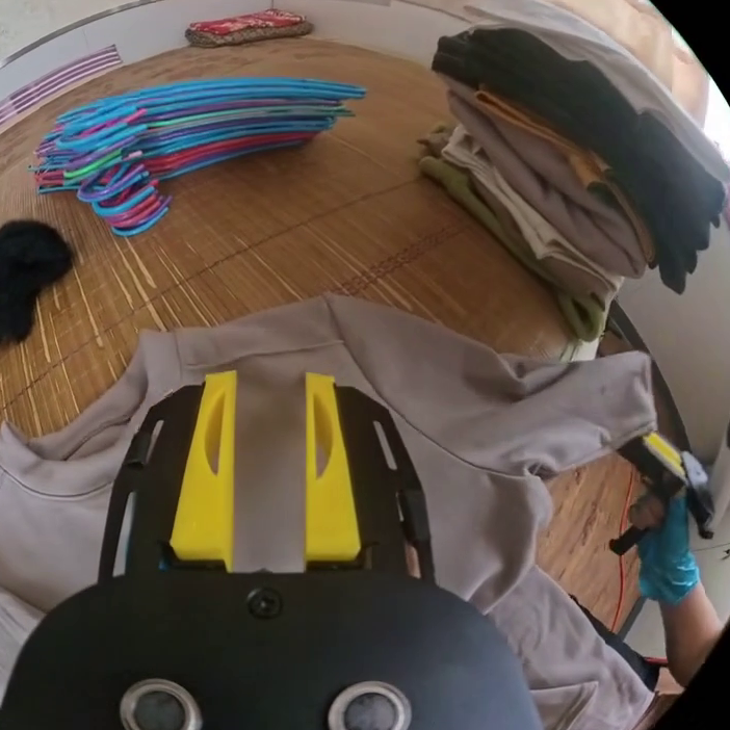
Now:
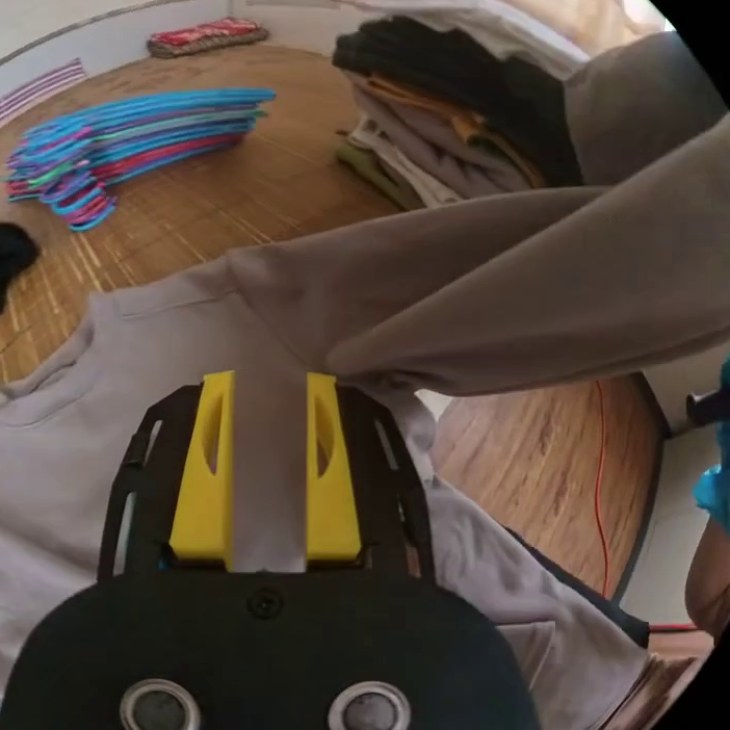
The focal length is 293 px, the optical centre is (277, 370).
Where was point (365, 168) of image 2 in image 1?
[458, 189]
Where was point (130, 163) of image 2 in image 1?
[187, 157]
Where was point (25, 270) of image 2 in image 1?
[58, 282]
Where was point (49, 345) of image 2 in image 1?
[91, 387]
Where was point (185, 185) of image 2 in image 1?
[254, 189]
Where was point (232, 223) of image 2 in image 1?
[319, 243]
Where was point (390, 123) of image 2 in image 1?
[492, 142]
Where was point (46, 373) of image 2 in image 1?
[88, 430]
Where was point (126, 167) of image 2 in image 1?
[182, 162]
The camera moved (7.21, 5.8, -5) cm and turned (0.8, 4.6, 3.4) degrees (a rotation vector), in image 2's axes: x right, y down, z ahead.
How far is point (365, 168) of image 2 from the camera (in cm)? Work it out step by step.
In image 1: (458, 189)
Lens distortion: too large to triangulate
Depth ≈ 39.5 cm
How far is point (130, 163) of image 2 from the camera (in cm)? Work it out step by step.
In image 1: (187, 157)
Lens distortion: too large to triangulate
Depth ≈ 38.2 cm
